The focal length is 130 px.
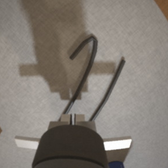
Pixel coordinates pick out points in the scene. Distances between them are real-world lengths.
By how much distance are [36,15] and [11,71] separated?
0.090 meters

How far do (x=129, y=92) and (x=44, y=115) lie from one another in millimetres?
145

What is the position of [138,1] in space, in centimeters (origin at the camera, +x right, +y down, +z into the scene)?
(8.0, -11.7, 14.5)

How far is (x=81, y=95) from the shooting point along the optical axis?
19.5 cm

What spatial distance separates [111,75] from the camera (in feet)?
0.607

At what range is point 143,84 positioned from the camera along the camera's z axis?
7.63 inches

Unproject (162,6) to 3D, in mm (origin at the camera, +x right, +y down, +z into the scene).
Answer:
(760, -724, 908)

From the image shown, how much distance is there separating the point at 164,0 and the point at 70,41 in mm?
1309

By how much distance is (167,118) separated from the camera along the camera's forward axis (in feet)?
0.746

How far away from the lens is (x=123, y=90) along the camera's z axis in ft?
0.642

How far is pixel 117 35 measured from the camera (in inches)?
6.46

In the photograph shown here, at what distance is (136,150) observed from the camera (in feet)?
0.842

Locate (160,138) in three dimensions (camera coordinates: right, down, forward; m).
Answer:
(0.180, 0.128, 0.249)

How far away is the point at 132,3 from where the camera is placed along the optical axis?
147 mm

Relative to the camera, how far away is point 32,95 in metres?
0.191
